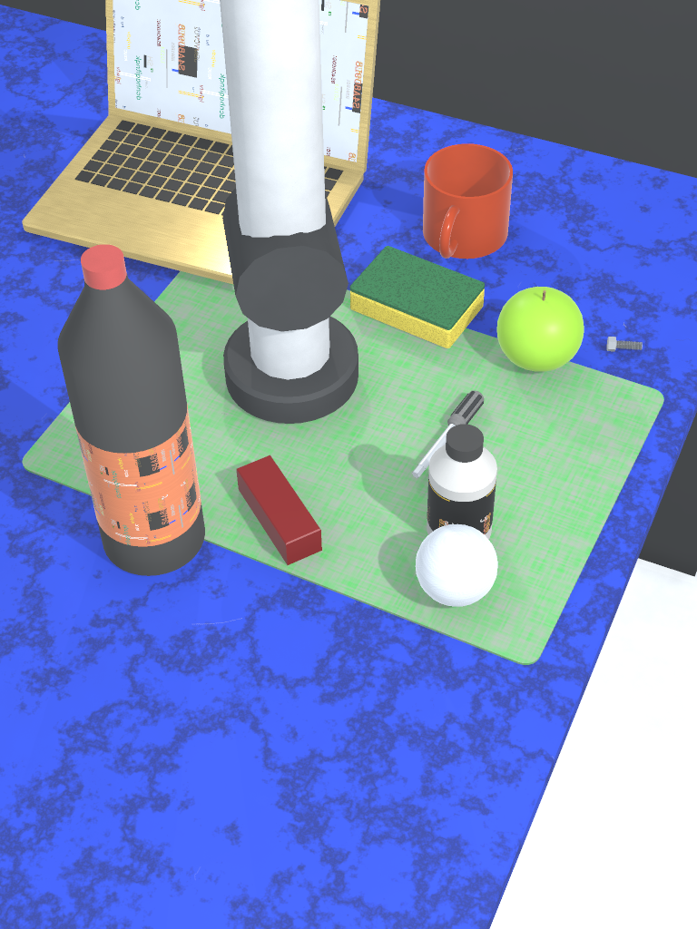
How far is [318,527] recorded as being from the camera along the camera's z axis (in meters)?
1.23

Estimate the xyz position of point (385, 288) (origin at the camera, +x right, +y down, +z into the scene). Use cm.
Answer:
(3.5, -16.9, 142.0)

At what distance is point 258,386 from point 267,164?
9.48 inches

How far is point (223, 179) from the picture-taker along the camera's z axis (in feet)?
5.14

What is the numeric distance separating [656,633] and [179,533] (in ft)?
3.59

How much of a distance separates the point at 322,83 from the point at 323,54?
3.1 cm

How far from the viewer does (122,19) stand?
1.58 m

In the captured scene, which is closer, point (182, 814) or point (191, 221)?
point (182, 814)

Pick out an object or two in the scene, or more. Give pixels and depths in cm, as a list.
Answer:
- sponge (417, 296): 141.3 cm
- block (279, 510): 124.3 cm

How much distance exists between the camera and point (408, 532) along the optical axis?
4.145 ft

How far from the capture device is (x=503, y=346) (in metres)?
1.36

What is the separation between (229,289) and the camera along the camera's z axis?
1.47 meters

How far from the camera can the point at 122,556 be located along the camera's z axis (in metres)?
1.23

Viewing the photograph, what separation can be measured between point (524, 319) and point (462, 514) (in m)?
0.23

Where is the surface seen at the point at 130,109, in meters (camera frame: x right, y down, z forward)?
(-0.241, -0.393, 1.633)

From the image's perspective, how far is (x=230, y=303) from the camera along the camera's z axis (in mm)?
1456

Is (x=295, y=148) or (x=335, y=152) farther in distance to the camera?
(x=335, y=152)

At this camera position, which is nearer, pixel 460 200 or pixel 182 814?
pixel 182 814
